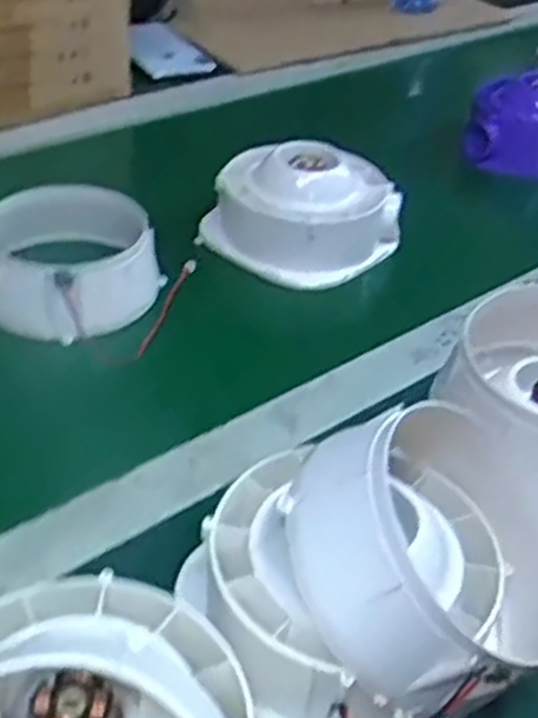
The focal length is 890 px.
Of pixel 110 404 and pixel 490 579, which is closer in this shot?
pixel 490 579

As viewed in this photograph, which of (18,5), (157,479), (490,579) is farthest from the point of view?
(18,5)

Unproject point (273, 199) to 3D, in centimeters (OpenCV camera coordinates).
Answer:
(0.3, -12.0, 67.3)

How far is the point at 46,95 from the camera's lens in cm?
81.4

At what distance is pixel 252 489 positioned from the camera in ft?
1.405

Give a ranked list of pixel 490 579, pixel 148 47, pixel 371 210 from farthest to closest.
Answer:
pixel 148 47 > pixel 371 210 > pixel 490 579

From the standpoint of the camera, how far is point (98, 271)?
58.0cm

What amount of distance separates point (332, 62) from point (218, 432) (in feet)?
2.012

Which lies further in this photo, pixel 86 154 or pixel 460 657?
pixel 86 154

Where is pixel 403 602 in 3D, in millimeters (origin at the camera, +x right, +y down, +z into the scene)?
(49, 89, 330)

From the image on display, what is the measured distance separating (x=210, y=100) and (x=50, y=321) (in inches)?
18.37

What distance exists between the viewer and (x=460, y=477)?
1.423 feet

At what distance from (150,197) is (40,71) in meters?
0.203

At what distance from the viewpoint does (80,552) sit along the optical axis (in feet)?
1.453

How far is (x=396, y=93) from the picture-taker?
124.5 centimetres

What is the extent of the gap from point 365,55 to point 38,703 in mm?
861

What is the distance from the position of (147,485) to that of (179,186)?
0.559 m

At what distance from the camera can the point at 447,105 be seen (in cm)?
123.1

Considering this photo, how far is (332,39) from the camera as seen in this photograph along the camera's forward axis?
1169mm

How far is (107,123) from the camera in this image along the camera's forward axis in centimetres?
89.7

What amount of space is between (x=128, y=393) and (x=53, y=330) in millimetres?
254

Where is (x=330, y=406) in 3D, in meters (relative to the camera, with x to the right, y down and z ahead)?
(0.038, 0.029, 0.553)

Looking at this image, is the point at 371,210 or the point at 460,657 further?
the point at 371,210
